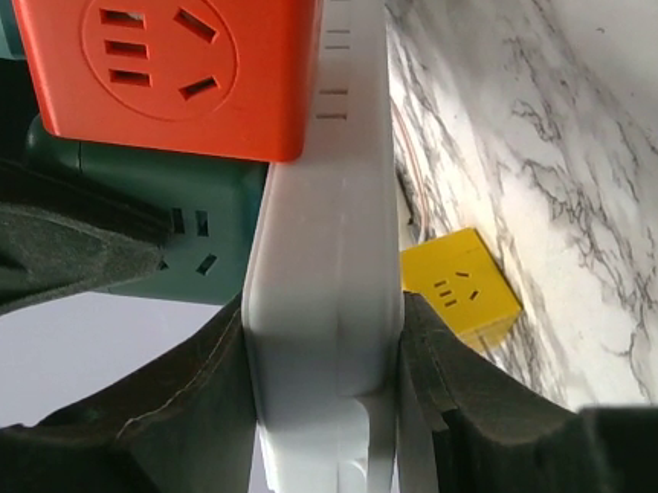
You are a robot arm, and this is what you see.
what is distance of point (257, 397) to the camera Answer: 12.5 centimeters.
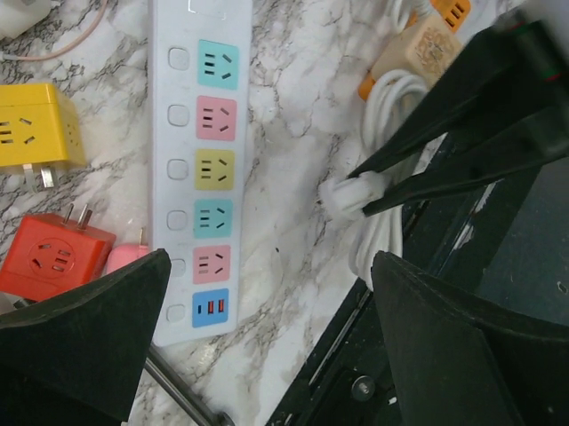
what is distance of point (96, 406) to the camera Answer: 9.2 centimeters.
